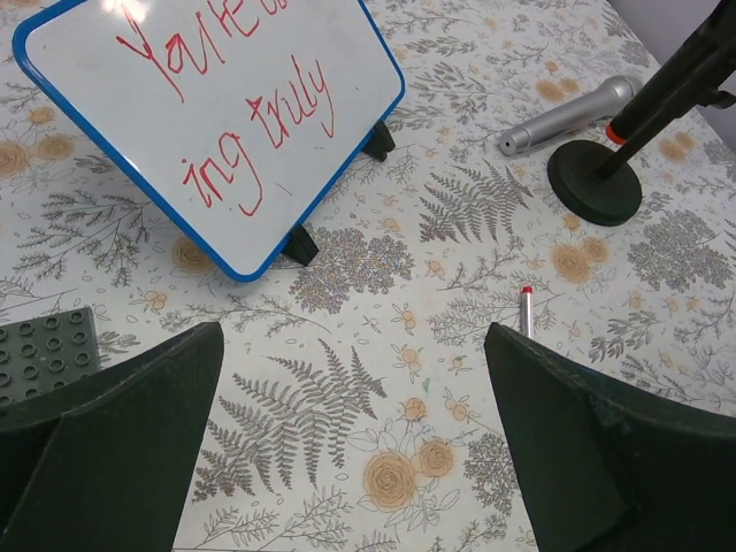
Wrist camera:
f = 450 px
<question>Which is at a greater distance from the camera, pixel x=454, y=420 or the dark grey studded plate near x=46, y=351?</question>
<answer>Pixel x=454, y=420.</answer>
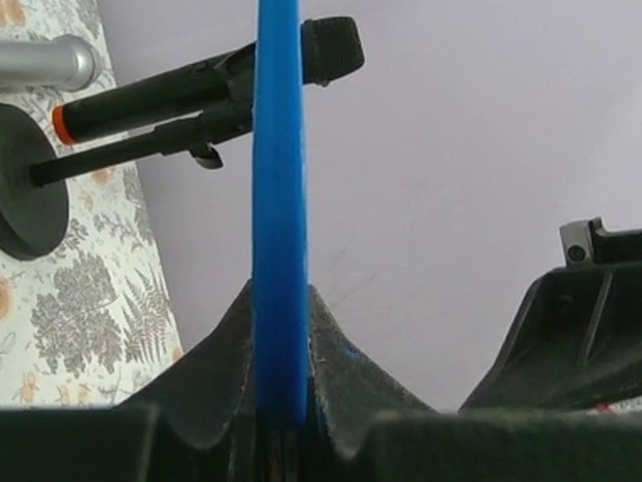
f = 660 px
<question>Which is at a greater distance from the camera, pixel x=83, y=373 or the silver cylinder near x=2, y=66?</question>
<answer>Pixel x=83, y=373.</answer>
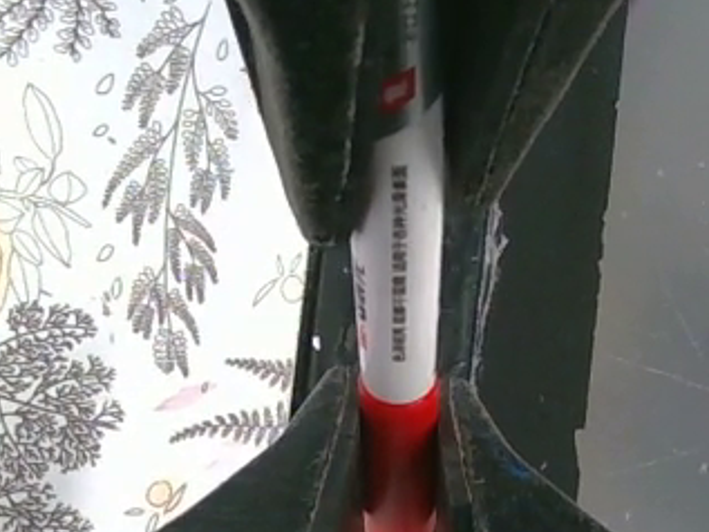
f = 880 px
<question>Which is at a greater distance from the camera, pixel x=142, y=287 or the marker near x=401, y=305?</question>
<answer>Pixel x=142, y=287.</answer>
